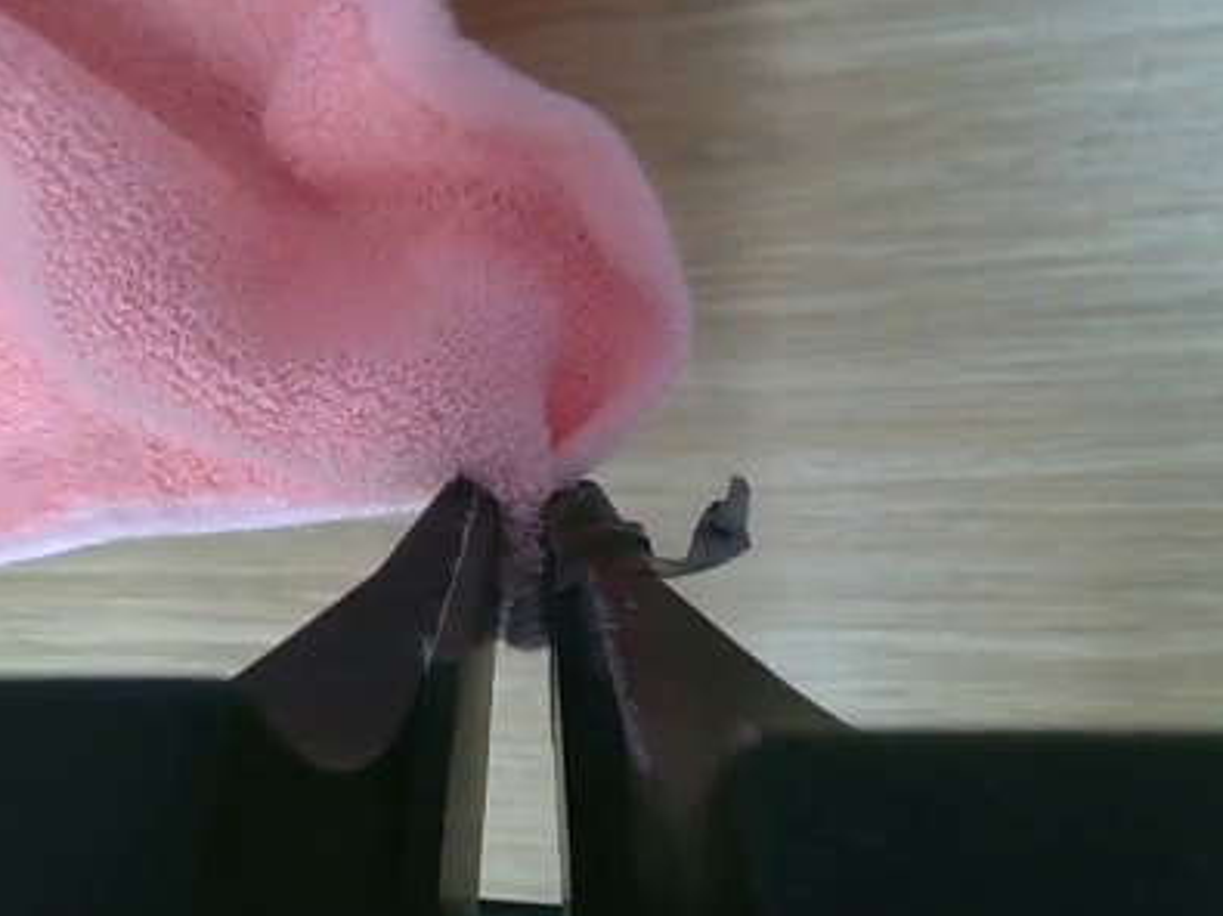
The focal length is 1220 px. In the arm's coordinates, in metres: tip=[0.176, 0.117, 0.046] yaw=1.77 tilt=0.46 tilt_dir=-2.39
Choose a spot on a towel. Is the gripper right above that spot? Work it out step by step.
Towel: pixel (47, 181)
Spot straight below the gripper: (520, 503)
Gap right in the picture ≈ -0.068 m
Gap up in the picture ≈ 0.031 m
Picture right, in the arm's axes = (cos(yaw), sin(yaw)) = (cos(1.77), sin(1.77)) = (-0.198, 0.980)
Picture up, in the arm's axes = (-sin(yaw), cos(yaw)) = (-0.980, -0.198)
Move = gap right * picture right + gap up * picture up = -0.068 * (-0.198, 0.980) + 0.031 * (-0.980, -0.198) = (-0.017, -0.073) m
New position = tip + move = (0.176, 0.117) + (-0.017, -0.073) = (0.159, 0.044) m
Distance to move = sqrt((-0.017)^2 + (-0.073)^2) = 0.075 m
Lined up (within 0.02 m)? 0.075 >= 0.02, so no
